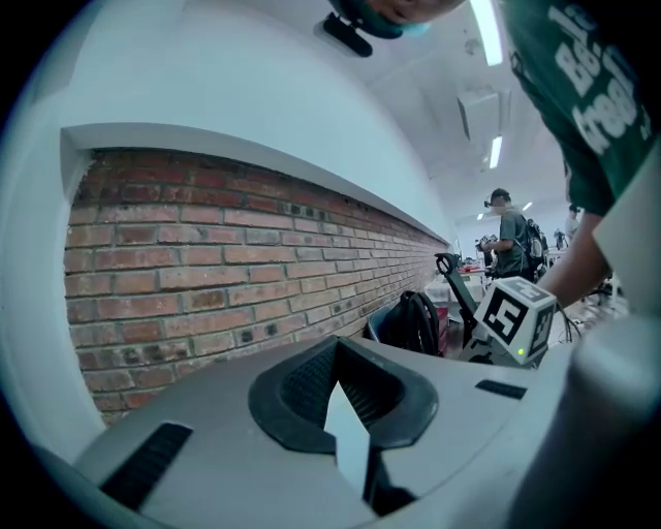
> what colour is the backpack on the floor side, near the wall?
Mostly black
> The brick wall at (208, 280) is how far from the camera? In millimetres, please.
~349 mm
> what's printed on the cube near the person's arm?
It has blocky black-and-white square marker patterns on its faces.
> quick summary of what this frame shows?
A fisheye view of an indoor workspace with a brick wall on the left, a pale gripper or device body with a black-rimmed opening in front, and people in green shirts on the right.
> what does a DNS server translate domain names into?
IP addresses
